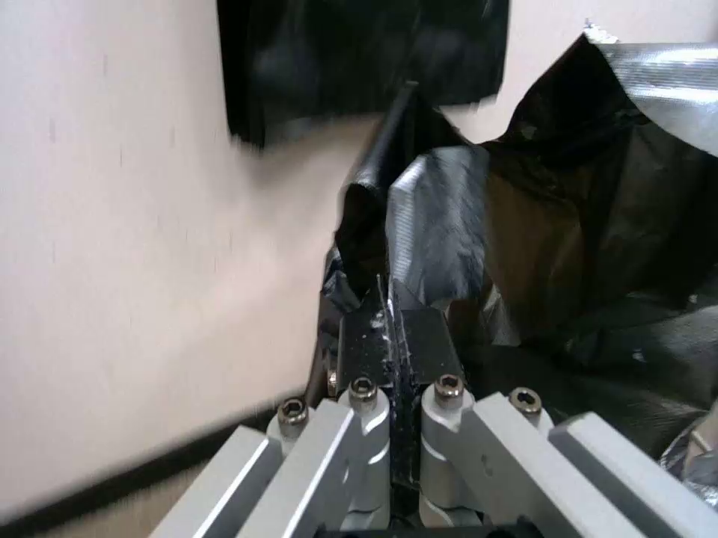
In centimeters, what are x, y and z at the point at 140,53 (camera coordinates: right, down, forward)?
(-22.6, -16.9, 37.2)

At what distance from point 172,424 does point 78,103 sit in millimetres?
365

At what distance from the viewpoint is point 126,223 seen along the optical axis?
0.432 metres

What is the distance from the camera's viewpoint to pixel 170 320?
1.640ft

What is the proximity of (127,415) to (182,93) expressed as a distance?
14.25 inches

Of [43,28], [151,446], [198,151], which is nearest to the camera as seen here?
[43,28]

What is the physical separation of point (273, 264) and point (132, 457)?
31.6 centimetres

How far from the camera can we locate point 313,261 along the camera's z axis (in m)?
0.553

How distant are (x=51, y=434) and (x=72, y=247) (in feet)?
0.720

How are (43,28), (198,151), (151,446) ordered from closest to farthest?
1. (43,28)
2. (198,151)
3. (151,446)

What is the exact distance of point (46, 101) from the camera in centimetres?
35.9

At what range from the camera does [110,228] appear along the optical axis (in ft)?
1.399

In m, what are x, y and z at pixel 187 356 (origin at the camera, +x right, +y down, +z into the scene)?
(-0.251, 0.094, 0.531)

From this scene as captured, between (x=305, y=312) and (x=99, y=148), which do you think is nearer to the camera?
(x=99, y=148)

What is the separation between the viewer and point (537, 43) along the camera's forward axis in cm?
53.3

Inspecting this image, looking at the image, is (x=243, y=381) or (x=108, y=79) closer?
(x=108, y=79)

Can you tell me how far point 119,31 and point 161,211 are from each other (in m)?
0.150

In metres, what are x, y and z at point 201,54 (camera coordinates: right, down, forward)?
(-0.171, -0.177, 0.393)

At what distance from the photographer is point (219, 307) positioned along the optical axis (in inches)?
20.59

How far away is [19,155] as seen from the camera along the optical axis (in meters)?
0.367

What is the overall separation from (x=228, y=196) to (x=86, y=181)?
0.495ft

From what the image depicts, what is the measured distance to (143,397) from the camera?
528mm

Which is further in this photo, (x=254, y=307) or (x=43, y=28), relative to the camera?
(x=254, y=307)
